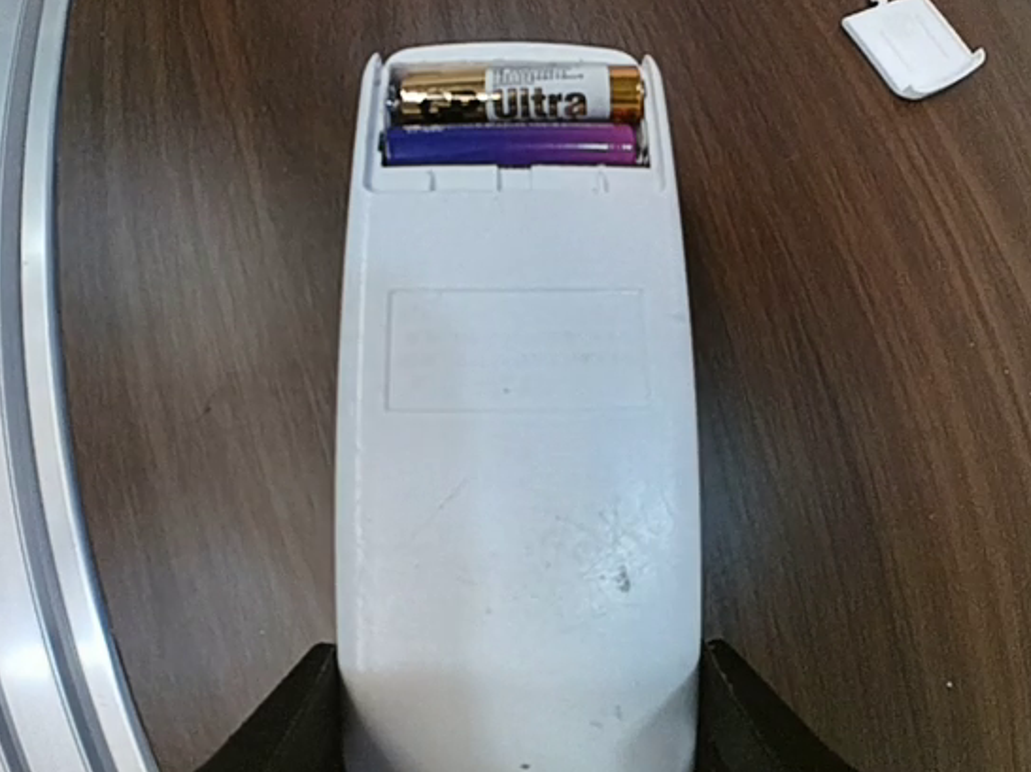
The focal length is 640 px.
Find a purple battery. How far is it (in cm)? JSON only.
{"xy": [456, 144], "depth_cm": 10.1}
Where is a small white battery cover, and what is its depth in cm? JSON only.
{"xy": [905, 38], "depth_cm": 16.6}
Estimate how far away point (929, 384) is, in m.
0.142
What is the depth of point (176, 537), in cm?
12.4
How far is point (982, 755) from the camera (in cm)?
11.9
